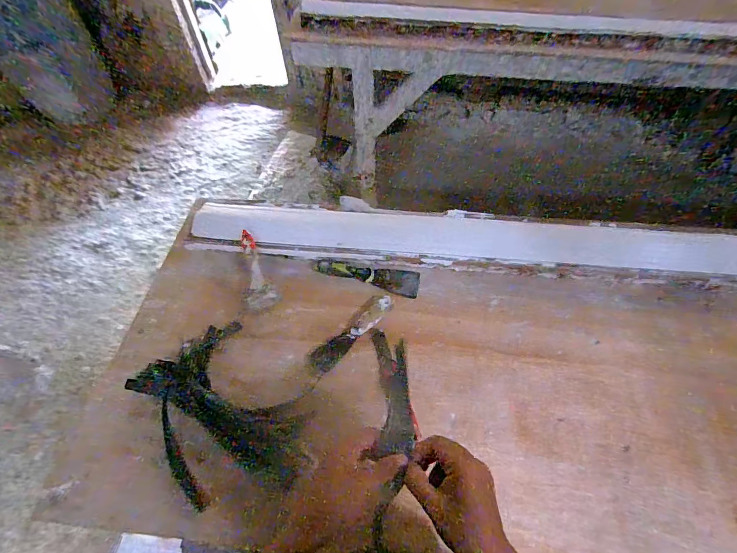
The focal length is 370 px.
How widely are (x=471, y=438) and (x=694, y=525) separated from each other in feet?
0.979

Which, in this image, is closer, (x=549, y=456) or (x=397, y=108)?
(x=549, y=456)

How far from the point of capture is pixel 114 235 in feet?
6.042

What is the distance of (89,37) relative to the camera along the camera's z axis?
2.125 metres

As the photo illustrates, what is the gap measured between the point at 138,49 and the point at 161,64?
0.128 m

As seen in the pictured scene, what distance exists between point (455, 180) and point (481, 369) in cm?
105.4

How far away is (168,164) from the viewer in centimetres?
213.4

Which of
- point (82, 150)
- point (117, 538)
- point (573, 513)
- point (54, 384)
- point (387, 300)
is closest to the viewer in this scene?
point (573, 513)

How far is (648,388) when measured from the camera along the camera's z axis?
58.7 cm

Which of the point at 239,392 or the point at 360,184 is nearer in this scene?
the point at 239,392

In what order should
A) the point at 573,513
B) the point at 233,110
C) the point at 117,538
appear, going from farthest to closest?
the point at 233,110, the point at 117,538, the point at 573,513

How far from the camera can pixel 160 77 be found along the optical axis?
230.2 cm

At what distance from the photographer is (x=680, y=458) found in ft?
1.759

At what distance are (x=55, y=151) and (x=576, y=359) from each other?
8.700ft

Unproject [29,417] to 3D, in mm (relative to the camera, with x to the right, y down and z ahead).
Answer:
(-1247, 520, 1368)

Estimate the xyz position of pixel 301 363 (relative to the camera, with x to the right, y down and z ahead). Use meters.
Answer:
(-0.110, 0.143, 0.607)

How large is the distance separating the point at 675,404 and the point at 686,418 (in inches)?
0.95

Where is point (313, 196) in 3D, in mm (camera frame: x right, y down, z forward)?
(-290, -418, 1955)

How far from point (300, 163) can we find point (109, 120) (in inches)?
46.12

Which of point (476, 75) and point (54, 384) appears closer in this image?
point (476, 75)

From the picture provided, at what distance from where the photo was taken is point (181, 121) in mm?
2339

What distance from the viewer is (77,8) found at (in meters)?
2.041

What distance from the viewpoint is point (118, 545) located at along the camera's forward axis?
1.123 metres
